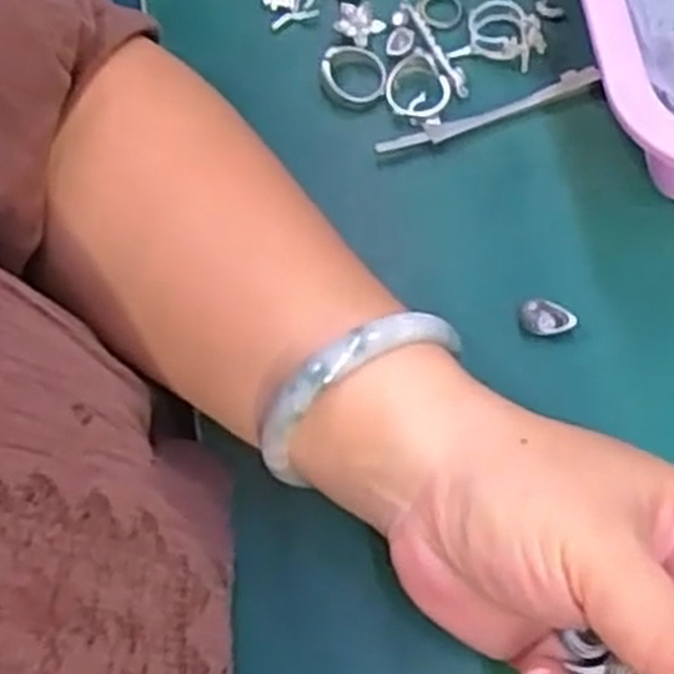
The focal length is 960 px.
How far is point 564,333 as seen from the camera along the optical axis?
34.3cm

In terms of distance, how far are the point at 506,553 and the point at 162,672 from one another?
8.7 centimetres

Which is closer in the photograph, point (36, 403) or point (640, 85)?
point (36, 403)

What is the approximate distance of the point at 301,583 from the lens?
0.325 metres

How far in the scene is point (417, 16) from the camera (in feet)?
1.302

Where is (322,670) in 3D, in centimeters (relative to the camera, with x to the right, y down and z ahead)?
(-0.4, 10.9, 32.1)

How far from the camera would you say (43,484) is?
0.222m

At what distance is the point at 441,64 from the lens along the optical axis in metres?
0.385

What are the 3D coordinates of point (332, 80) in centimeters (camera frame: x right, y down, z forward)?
(-0.1, -10.5, 38.6)

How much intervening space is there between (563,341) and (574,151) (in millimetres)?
82

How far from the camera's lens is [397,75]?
0.385 meters

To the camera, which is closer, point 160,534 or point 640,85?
point 160,534

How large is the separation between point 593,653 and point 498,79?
0.762 feet

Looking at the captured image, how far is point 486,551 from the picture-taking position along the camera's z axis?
9.26 inches

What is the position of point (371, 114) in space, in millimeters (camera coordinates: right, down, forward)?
(14, -91, 386)

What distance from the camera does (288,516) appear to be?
1.073 ft

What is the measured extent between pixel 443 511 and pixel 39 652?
0.098 metres

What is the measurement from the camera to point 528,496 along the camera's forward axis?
0.232 metres

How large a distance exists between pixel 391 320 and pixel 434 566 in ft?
0.225

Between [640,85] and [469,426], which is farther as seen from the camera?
[640,85]

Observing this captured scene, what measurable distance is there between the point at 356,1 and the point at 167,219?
16.0cm
